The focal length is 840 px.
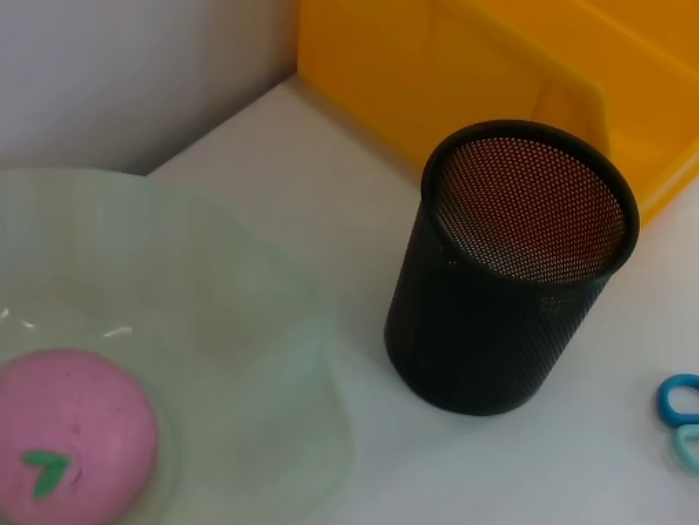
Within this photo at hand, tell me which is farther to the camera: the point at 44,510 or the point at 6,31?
the point at 6,31

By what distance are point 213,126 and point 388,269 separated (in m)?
0.14

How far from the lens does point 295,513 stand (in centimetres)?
29.1

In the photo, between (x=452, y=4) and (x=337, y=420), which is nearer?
(x=337, y=420)

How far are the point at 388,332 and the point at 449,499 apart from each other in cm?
7.8

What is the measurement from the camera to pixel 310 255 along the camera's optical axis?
0.41 m

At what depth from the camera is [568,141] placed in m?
0.33

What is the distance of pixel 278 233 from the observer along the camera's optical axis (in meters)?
0.42

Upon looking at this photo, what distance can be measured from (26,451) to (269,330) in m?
0.10

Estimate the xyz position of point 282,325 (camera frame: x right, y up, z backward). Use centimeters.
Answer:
(-2.7, -2.6, -34.0)

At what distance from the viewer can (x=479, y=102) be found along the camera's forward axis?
383 mm

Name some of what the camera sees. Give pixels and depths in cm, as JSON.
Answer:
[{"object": "bin", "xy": [496, 46], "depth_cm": 35.4}, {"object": "pen holder", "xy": [509, 287], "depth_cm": 29.1}, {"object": "plate", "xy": [235, 307], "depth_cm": 35.4}]

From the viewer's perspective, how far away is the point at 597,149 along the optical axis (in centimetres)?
34.1

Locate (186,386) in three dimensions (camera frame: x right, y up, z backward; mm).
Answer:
(-69, -53, -358)

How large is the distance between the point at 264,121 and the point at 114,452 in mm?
224

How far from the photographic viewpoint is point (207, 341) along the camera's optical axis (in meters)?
0.36

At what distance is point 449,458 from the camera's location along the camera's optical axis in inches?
13.99

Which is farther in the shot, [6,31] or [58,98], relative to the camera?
[58,98]
